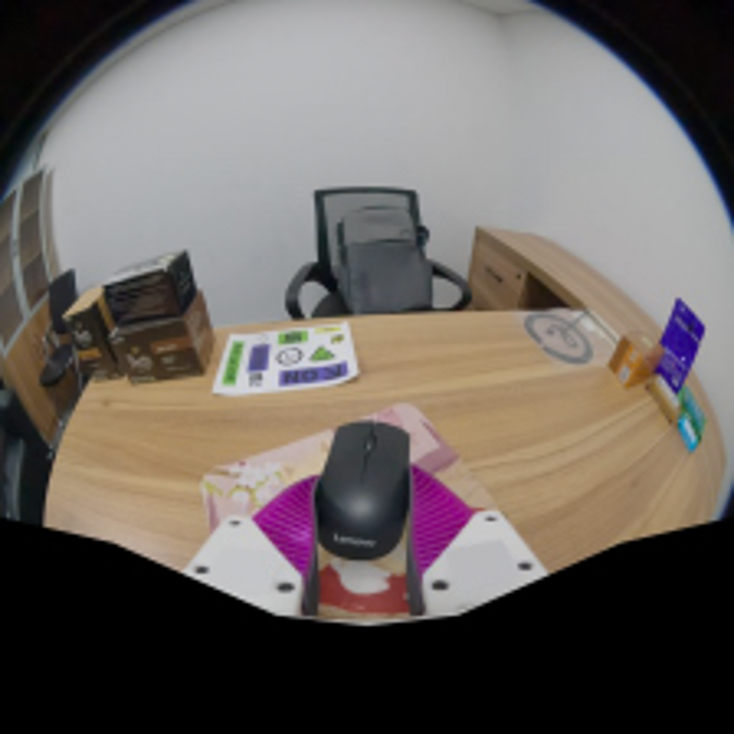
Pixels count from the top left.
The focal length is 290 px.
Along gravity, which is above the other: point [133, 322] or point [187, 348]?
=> point [133, 322]
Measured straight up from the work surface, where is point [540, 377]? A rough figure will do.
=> 0 inches
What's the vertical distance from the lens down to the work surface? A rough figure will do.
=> 10 inches
